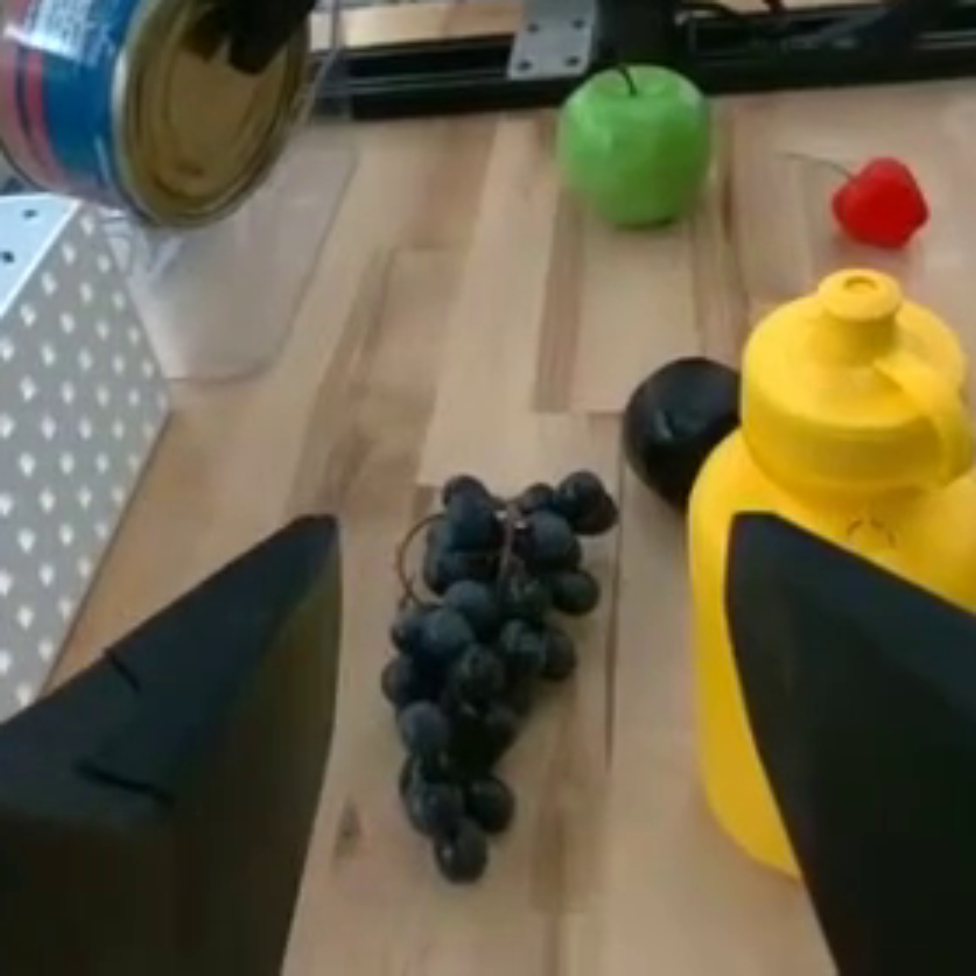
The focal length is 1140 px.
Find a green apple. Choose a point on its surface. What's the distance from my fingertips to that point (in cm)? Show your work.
Where the fingertips would meet: pixel (541, 554), depth ≈ 11.0 cm
Green apple: pixel (631, 117), depth ≈ 56.4 cm
Forward = object depth − fingertip depth = 56.4 − 11.0 = 45.4 cm
Right of the fingertips ≈ 8.7 cm
Down from the fingertips ≈ -13.8 cm
Distance = √(forward² + right² + down²) = √(45.4² + 8.7² + (-13.8)²) = 48.2 cm
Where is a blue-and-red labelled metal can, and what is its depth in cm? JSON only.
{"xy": [141, 131], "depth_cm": 26.7}
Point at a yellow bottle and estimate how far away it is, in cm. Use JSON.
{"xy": [851, 453], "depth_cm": 23.3}
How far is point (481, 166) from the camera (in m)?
0.677
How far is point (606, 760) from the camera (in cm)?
37.4
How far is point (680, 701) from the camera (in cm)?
38.6
